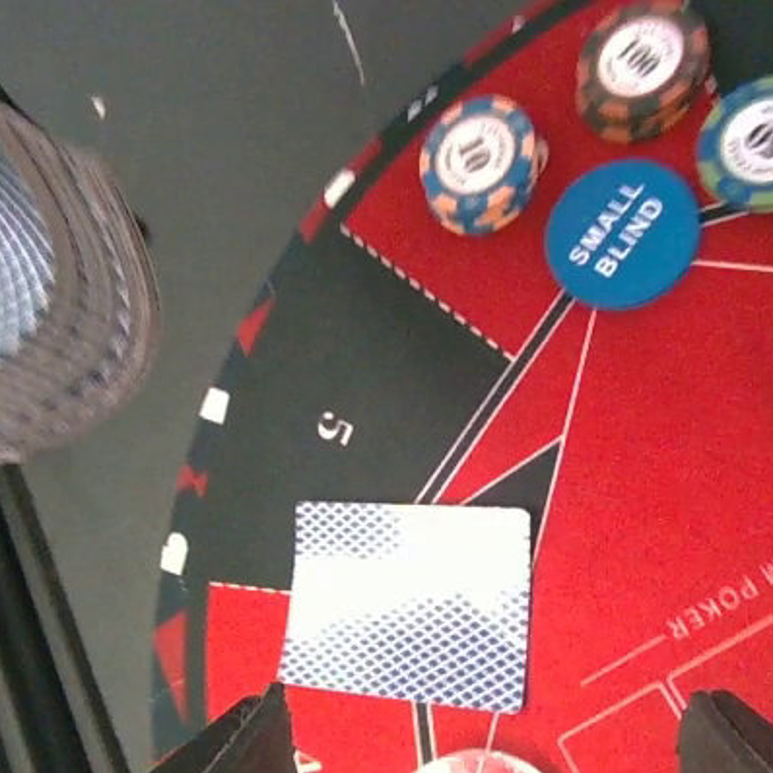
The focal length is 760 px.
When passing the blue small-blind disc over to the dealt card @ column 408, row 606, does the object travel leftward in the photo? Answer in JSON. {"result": "yes"}
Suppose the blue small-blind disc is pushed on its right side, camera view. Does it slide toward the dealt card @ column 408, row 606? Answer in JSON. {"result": "yes"}
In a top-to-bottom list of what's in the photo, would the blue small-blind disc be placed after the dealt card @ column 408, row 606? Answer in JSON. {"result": "no"}
